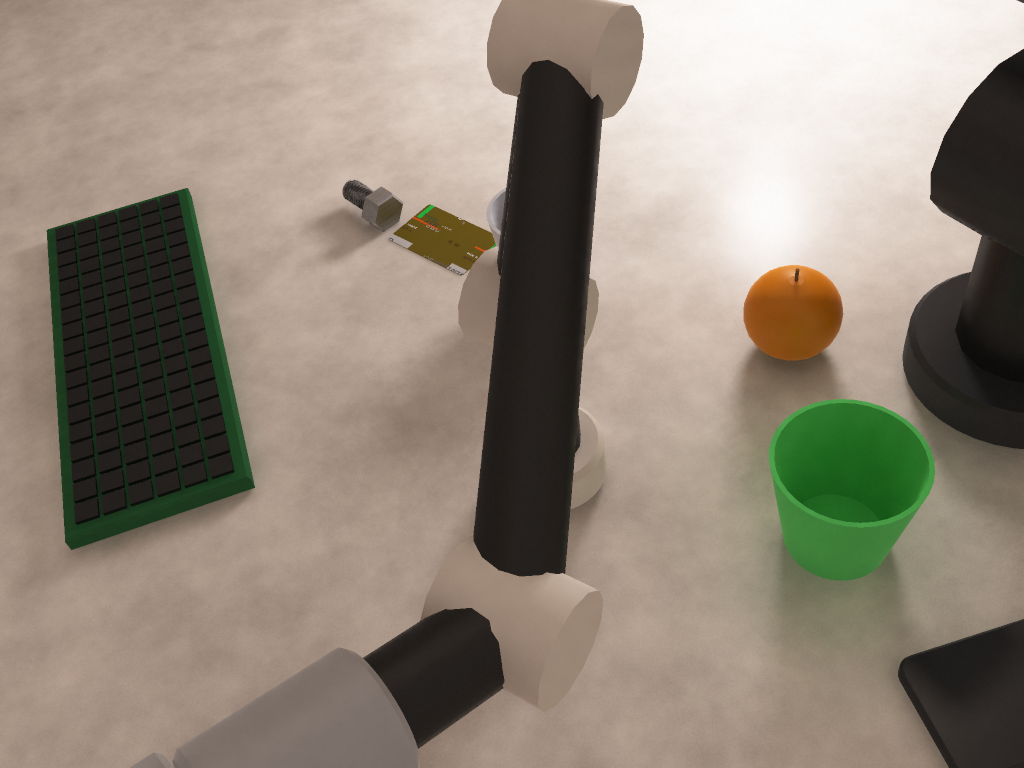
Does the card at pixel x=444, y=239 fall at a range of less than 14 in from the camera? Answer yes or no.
No.

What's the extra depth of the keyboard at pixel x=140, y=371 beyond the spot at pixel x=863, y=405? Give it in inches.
7.1 in.

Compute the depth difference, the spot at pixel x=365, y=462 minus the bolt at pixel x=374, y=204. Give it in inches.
-5.6 in.

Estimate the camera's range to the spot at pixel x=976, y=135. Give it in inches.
23.6 in.

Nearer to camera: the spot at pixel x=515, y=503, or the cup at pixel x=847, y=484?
The spot at pixel x=515, y=503.

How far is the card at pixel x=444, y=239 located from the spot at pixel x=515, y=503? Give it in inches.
18.7 in.

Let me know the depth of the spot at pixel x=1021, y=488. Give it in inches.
26.5 in.

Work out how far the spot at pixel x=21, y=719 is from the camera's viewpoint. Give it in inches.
25.6 in.

